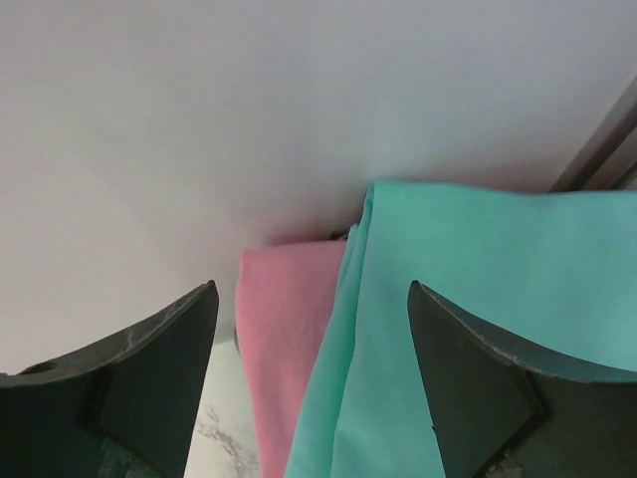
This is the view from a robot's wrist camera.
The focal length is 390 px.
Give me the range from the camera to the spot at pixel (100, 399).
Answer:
6.9 cm
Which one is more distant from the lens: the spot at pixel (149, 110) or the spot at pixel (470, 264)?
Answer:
the spot at pixel (470, 264)
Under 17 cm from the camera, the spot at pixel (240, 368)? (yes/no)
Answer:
no
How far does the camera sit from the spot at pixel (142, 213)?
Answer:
19.8 cm
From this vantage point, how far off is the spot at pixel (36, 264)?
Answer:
21.0 cm
